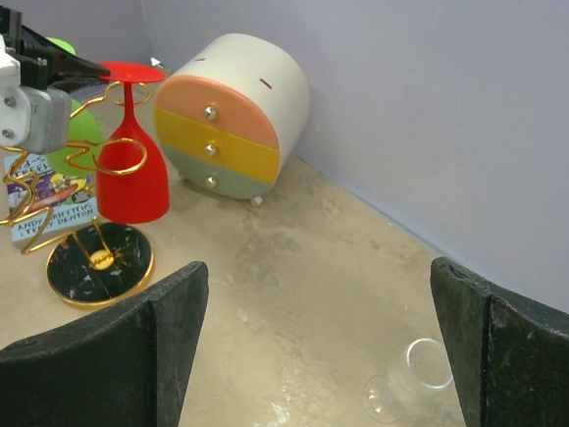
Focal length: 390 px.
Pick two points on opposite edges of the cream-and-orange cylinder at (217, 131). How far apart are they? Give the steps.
Actual size ≈ 28.0 cm
Edges: (192, 180), (266, 42)
Size in the image = √((266 − 192)² + (180 − 42)²) = 157 px
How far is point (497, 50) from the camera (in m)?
0.527
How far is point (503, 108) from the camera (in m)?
0.566
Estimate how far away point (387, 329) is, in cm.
65.8
